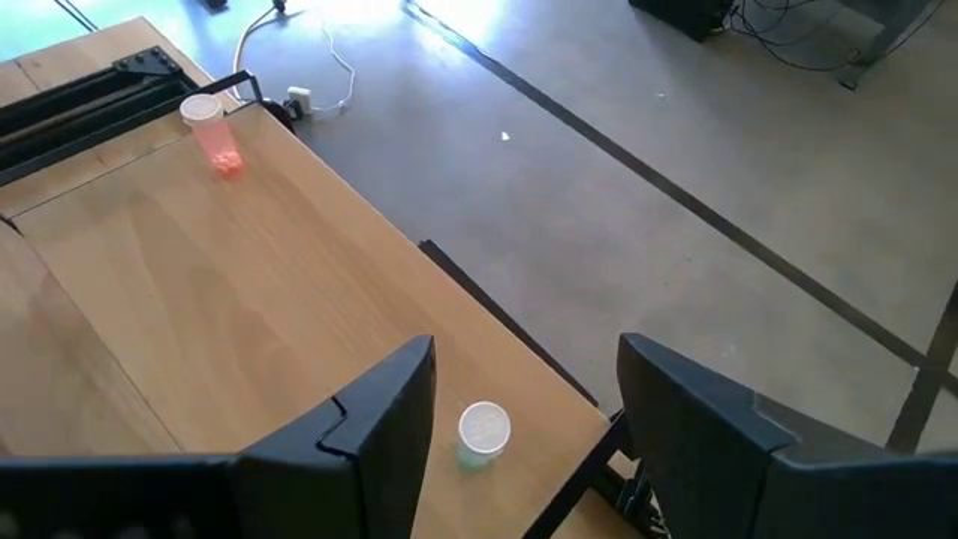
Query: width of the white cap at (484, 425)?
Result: 0.026 metres
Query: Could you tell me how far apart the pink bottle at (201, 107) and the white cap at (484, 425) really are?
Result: 0.292 metres
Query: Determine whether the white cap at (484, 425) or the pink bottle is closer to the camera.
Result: The white cap
